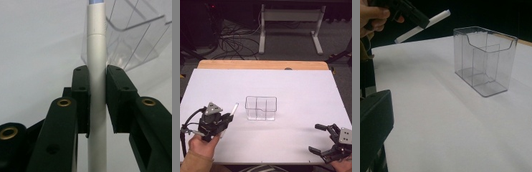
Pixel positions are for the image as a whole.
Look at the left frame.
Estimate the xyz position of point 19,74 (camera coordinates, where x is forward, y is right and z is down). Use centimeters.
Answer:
(23.2, -9.9, -1.8)

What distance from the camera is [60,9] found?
30.6cm

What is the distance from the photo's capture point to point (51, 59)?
0.818 feet

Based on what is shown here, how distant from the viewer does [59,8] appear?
1.009ft

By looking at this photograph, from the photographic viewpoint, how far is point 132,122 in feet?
0.26

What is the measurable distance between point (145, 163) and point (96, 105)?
4.2 cm

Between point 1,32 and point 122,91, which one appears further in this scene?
point 1,32

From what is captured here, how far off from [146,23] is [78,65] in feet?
0.40

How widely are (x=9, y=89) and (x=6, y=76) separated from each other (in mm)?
24

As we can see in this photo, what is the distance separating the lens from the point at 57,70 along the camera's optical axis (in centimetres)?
24.1

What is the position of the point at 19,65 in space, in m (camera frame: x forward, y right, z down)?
(0.239, -0.102, -0.031)

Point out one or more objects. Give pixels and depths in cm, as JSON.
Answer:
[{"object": "white pen", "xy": [97, 64], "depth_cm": 9.8}]

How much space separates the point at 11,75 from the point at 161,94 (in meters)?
0.23

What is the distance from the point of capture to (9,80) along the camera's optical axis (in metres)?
0.23

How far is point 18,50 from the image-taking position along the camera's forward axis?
252 millimetres

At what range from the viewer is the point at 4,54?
0.806 feet

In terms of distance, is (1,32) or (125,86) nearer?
(125,86)
